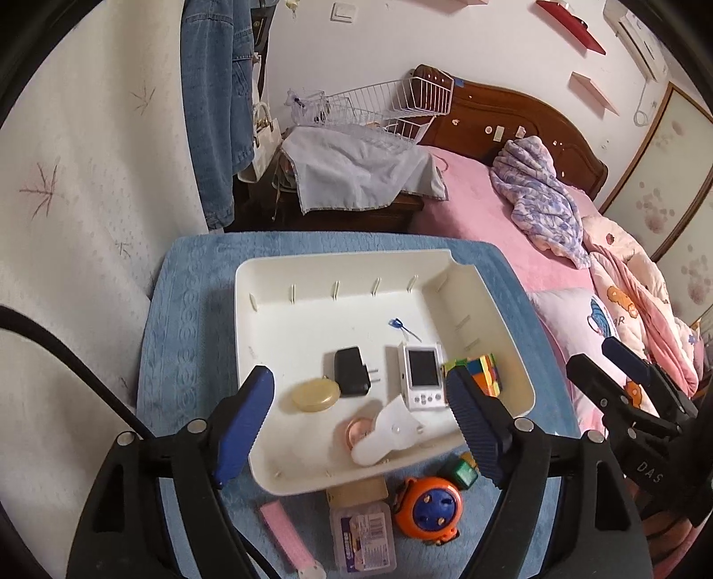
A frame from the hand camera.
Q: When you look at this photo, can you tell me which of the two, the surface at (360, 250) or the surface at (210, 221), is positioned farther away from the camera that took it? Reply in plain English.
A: My answer is the surface at (210, 221).
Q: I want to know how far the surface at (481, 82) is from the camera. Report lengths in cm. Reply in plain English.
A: Roughly 86.0 cm.
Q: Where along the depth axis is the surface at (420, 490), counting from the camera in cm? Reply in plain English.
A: It's roughly 22.8 cm from the lens.
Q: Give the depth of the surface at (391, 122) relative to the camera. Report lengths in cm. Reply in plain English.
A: That's 96.4 cm.
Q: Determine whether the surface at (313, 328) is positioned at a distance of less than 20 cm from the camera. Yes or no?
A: no
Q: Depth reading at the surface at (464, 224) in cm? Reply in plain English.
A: Close to 77.4 cm.
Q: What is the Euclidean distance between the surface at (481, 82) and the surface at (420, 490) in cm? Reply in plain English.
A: Around 143.1 cm.
